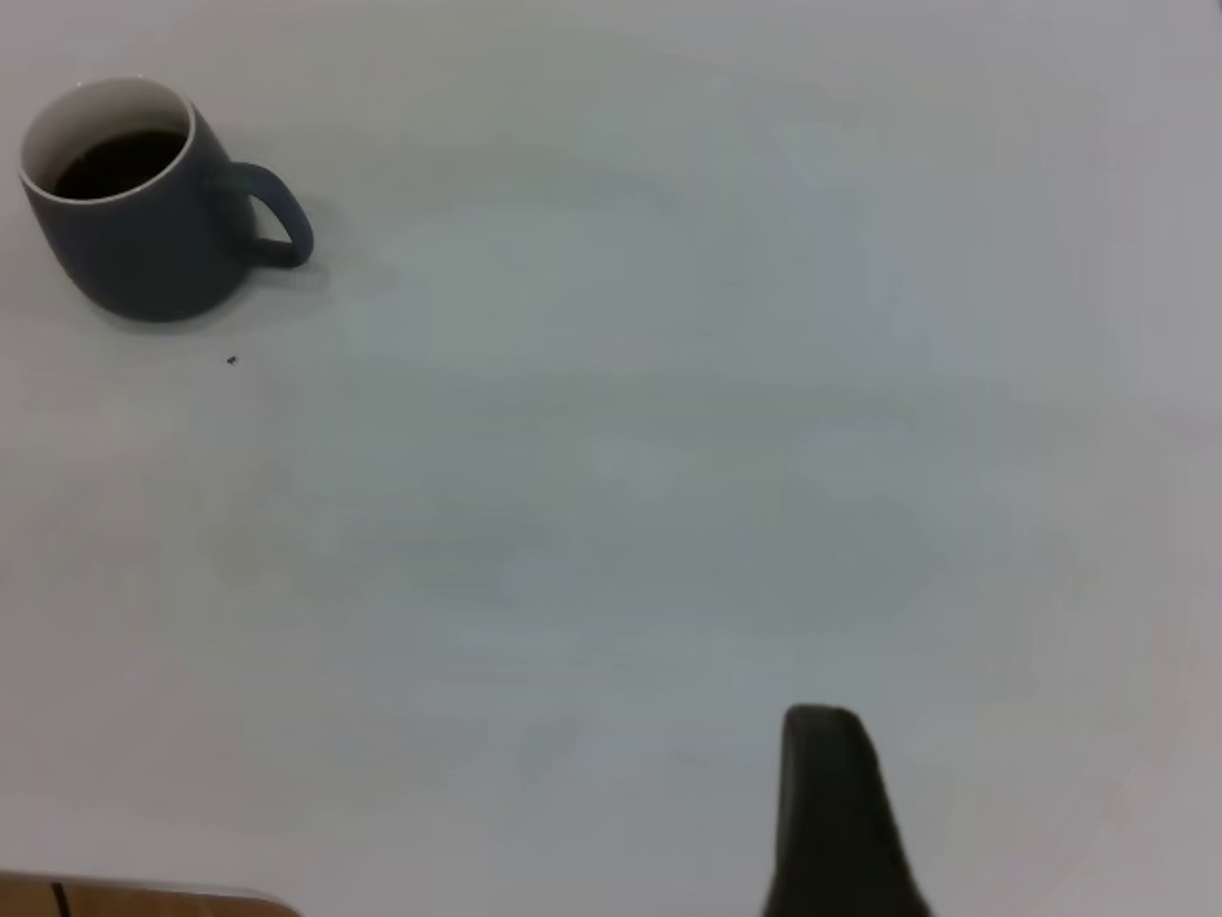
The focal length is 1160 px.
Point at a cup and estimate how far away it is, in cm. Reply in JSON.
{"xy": [142, 237], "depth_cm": 53.4}
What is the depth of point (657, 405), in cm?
55.3
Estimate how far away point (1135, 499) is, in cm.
52.7
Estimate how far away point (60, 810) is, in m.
0.458
